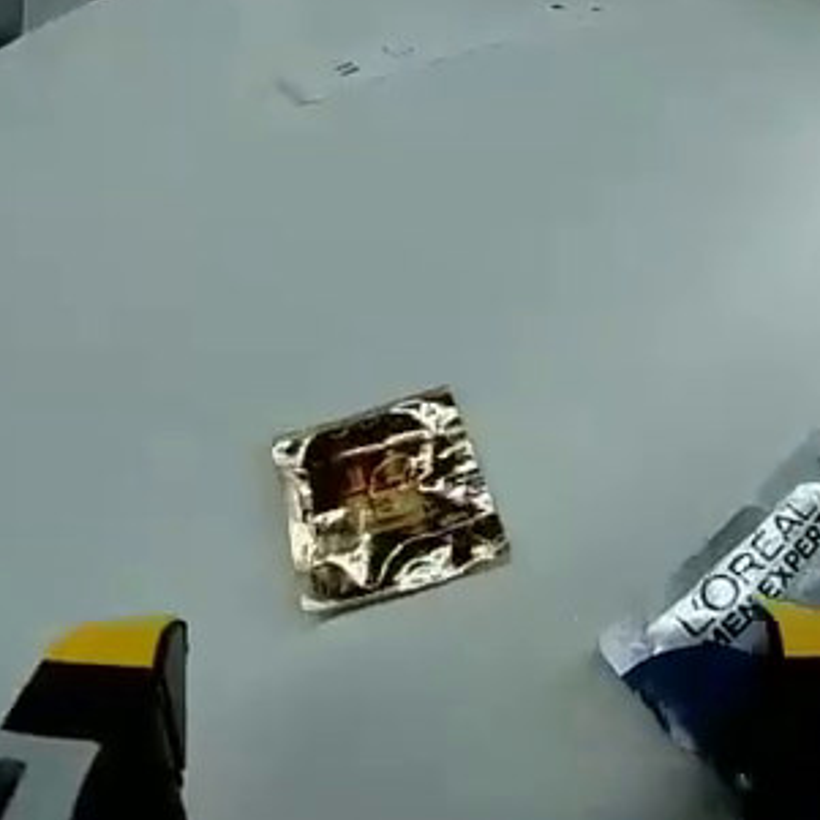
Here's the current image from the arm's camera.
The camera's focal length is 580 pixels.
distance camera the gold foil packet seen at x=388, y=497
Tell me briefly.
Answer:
Roughly 177 mm.
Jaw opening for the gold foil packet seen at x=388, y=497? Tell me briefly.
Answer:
Something like 63 mm.
